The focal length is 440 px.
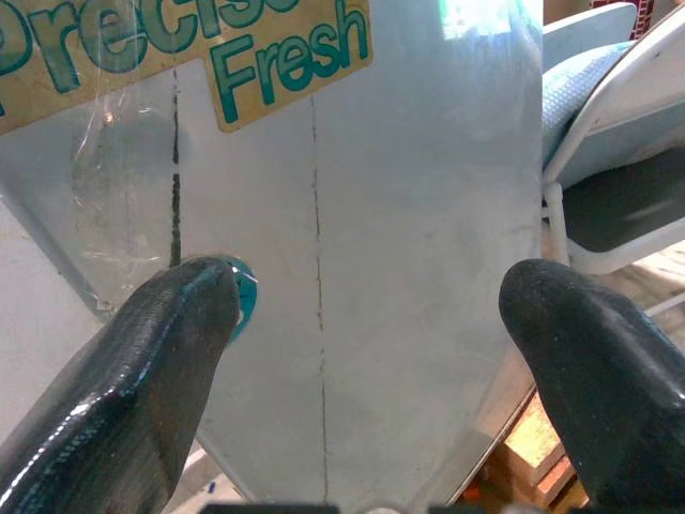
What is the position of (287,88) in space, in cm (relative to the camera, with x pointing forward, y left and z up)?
(23.6, 3.1, 9.1)

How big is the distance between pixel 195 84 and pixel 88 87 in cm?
4.5

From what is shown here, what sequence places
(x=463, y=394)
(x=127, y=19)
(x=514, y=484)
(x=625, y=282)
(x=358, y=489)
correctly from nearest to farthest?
1. (x=127, y=19)
2. (x=358, y=489)
3. (x=463, y=394)
4. (x=514, y=484)
5. (x=625, y=282)

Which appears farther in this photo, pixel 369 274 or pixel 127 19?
pixel 369 274

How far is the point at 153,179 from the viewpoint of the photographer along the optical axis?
0.667 ft

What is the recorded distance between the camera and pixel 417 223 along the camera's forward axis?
14.08 inches

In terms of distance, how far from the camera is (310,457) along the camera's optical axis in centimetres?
36.0

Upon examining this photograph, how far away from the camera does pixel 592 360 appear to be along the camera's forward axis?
2.70 inches

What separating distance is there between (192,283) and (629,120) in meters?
0.667

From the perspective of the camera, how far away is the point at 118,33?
176 mm

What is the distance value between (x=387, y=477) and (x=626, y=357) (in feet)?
1.474

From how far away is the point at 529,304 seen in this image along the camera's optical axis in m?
0.087

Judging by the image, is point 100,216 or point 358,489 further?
point 358,489

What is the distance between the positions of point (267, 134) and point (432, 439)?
0.410 m

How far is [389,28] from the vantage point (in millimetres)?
273

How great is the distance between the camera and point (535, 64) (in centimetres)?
42.5

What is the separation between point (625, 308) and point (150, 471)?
77mm

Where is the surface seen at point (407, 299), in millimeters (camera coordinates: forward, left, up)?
(380, -54, -38)

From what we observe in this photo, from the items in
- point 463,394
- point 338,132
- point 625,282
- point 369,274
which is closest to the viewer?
point 338,132

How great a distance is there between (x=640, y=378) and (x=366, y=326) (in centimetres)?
29.6

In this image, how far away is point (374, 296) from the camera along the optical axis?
346 mm

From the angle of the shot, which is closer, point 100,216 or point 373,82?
point 100,216

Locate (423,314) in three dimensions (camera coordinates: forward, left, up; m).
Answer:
(0.405, -0.073, -0.055)
